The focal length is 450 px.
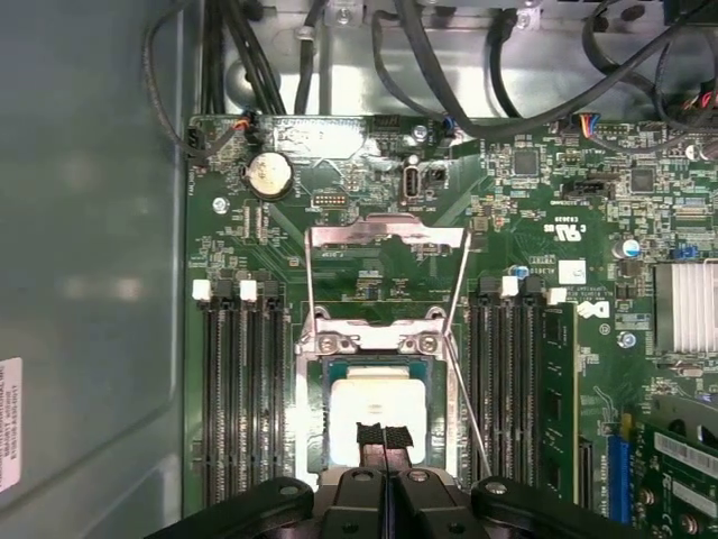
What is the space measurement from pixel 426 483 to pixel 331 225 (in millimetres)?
126

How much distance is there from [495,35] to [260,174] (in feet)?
0.466

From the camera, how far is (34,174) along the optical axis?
4.38 inches

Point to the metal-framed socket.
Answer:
[309,418]

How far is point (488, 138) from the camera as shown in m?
0.207

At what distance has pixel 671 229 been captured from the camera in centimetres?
21.8

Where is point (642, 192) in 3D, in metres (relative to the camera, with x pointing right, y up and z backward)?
(0.141, 0.041, -0.218)

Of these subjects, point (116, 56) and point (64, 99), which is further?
point (116, 56)

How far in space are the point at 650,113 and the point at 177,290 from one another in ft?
0.848

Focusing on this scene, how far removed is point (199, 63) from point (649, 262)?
25.0 cm

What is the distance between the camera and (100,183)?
14.3 centimetres

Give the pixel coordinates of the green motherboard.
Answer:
(527, 241)

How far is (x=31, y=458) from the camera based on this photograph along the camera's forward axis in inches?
4.44

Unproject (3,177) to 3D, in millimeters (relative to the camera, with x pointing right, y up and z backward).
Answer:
(-82, 22, -101)

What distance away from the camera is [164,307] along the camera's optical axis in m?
0.195

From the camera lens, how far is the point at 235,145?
21.4 cm

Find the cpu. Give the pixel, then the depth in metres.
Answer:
(376, 410), 0.198 metres

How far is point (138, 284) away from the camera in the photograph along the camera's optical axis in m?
0.171

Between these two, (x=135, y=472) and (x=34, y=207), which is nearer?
(x=34, y=207)

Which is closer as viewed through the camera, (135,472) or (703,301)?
(135,472)
